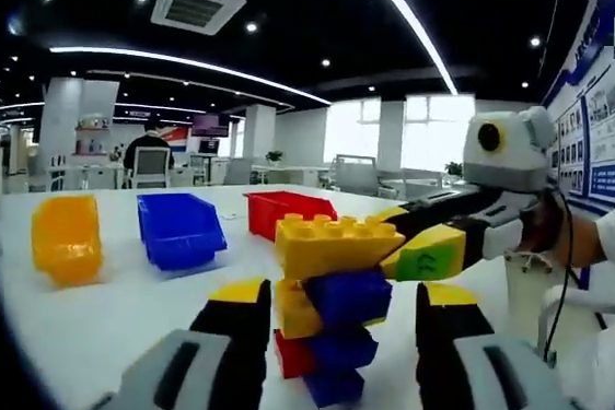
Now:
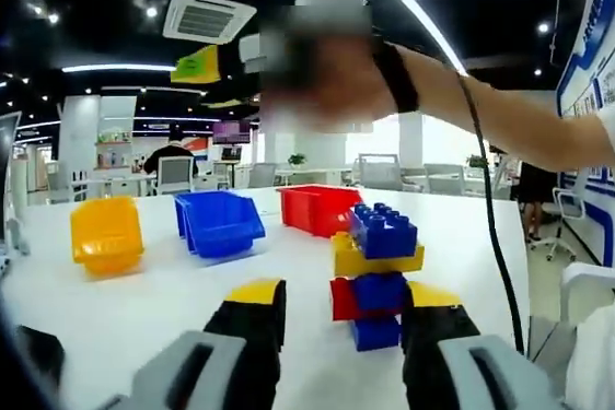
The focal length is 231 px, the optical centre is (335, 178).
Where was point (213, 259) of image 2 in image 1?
[174, 272]
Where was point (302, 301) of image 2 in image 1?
hidden
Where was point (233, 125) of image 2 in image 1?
[213, 117]
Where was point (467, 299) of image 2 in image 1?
hidden
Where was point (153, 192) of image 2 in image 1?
[128, 184]
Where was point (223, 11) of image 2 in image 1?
[212, 0]
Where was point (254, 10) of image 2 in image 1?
[243, 1]
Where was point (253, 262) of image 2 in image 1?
[216, 276]
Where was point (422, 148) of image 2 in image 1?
[401, 151]
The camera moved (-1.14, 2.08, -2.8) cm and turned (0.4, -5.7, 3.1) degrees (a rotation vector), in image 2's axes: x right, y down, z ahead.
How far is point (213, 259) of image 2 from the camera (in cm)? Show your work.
Match in image 1: (174, 272)
Lens distortion: too large to triangulate
Depth ≈ 28.1 cm
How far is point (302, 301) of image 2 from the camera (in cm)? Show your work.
Match in image 1: hidden, so can't triangulate
Depth ≈ 20.4 cm
